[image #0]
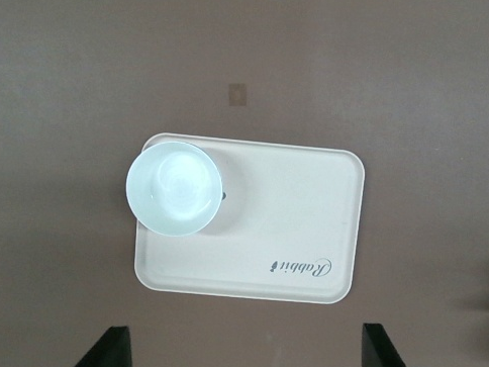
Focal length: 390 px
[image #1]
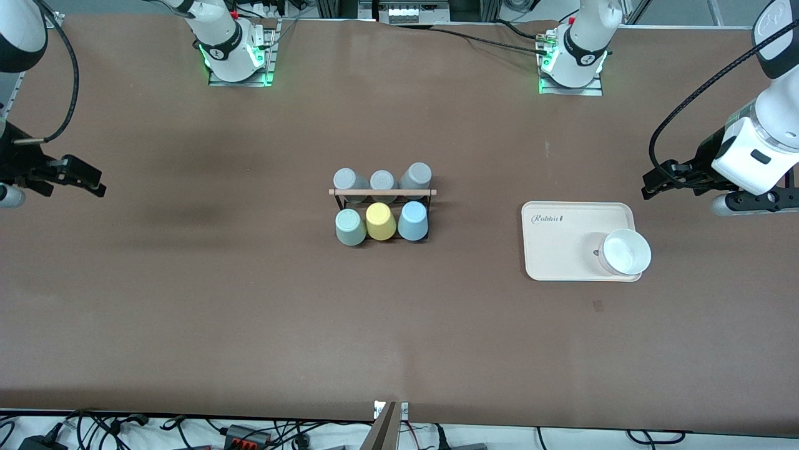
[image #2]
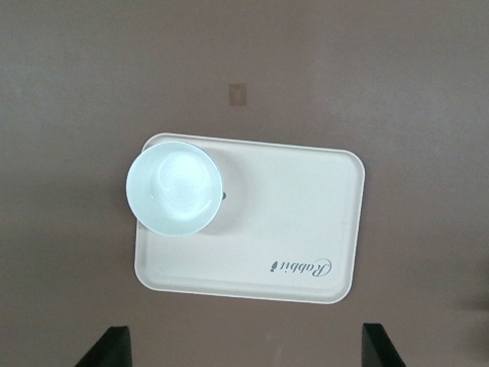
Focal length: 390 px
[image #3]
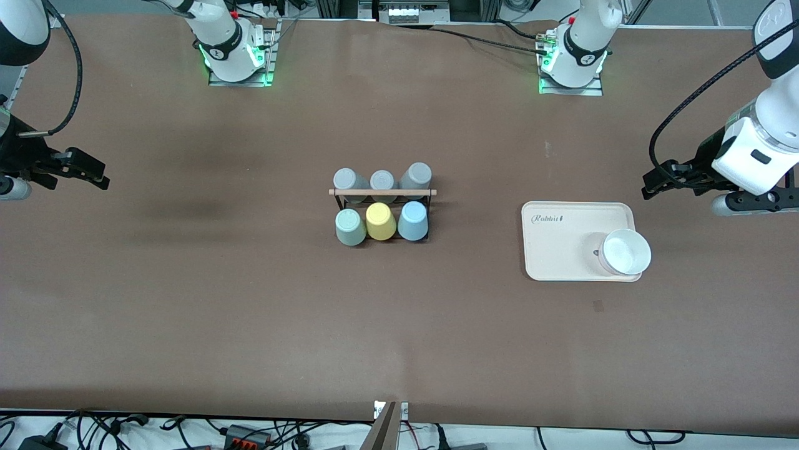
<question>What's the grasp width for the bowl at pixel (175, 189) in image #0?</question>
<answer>119mm wide.</answer>
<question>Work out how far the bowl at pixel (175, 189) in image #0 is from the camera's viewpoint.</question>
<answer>Depth: 526mm.</answer>
